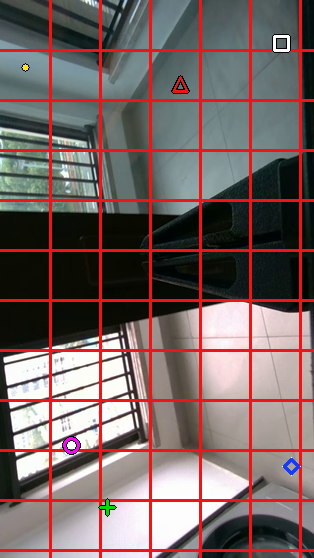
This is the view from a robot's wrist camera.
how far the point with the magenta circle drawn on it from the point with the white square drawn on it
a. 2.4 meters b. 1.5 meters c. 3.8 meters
a. 2.4 meters

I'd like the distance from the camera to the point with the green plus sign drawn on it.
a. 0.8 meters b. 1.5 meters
b. 1.5 meters

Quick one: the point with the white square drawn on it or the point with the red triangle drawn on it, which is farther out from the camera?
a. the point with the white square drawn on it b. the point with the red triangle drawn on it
b. the point with the red triangle drawn on it

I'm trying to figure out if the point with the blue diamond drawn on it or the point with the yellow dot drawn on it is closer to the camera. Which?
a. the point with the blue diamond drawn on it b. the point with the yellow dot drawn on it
a. the point with the blue diamond drawn on it

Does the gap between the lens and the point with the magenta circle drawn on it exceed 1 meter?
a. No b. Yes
b. Yes

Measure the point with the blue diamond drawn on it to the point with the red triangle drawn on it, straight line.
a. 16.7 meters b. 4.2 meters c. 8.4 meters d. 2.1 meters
d. 2.1 meters

